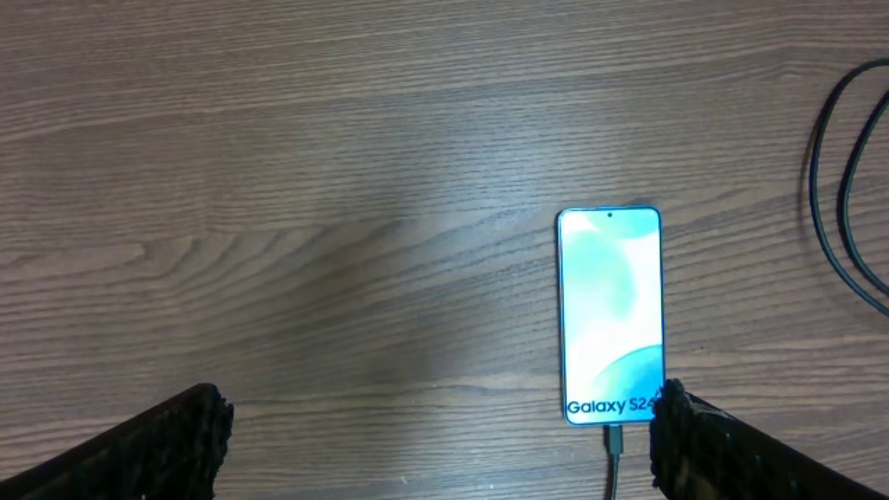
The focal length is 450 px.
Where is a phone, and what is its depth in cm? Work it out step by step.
Position in the image: (609, 313)
Edges: (608, 209), (615, 422)
Size in pixels = √((615 - 608)² + (422 - 209)²) = 213 px
Real size ≈ 15.6 cm
Distance = focal length · real size / size in pixels = 450 · 15.6 / 213 = 33.0 cm
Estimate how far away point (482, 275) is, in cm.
33.1
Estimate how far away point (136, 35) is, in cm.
32.0
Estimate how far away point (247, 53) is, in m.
0.323
